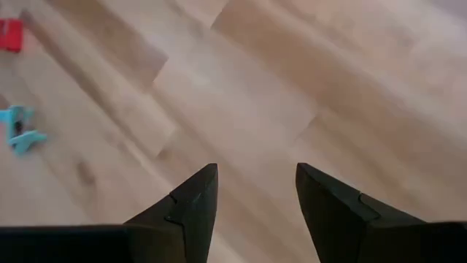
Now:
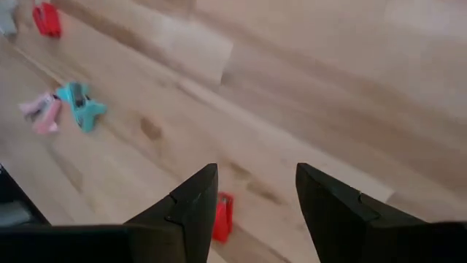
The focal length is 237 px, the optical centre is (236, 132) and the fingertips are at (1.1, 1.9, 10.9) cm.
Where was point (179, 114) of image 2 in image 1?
[116, 170]
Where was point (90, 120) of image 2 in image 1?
[25, 145]
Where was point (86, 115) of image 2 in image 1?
[22, 140]
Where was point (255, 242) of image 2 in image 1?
out of view
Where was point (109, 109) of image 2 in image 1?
[50, 141]
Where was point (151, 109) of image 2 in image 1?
[91, 157]
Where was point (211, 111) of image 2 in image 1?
[145, 178]
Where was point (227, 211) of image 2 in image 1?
out of view
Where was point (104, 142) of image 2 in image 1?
[34, 170]
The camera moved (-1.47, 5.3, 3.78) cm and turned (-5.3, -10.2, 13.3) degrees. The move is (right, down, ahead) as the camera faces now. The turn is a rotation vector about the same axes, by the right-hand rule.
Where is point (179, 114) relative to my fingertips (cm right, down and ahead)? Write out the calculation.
Match in image 1: (116, 170)
Lens distortion: small
Corrected for the turn = (116, 170) rotated by (5.3, 10.2, -13.3) degrees = (174, 166)
Parallax in y = 166 - 114 = 52 px
Pixels from centre = 166 - 132 = 34 px
Depth = (focal length * move down - pixels from centre * move ahead) / parallax = (237 * 5.3 - 34 * 3.78) / 52 = (1256.1 - 128.52) / 52 = 1127.58 / 52 = 21.7 cm
Right of the camera = (x - centre x) * depth / focal length = (179 - 236) * 21.7 / 237 = -5.2 cm
Down from the camera = (y - centre y) * depth / focal length = (114 - 132) * 21.7 / 237 = -1.6 cm
From the fingertips = (right, down, depth) - fingertips = (-5.2, -1.6, 21.7) - (1.1, 1.9, 10.9) = (-6.3, -3.5, 10.8) cm
Would the fingertips close on that exact spot? no
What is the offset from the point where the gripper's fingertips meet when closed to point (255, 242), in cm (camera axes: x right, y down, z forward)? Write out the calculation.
Match in image 1: out of view, so can't triangulate
Estimated depth: about 19.1 cm
Right of the camera: about 1.6 cm
Down from the camera: about 9.0 cm
From the fingertips = (right, down, depth) - fingertips = (1.6, 9.0, 19.1) - (1.1, 1.9, 10.9) = (0.5, 7.1, 8.2) cm
Would the fingertips close on that exact spot? no
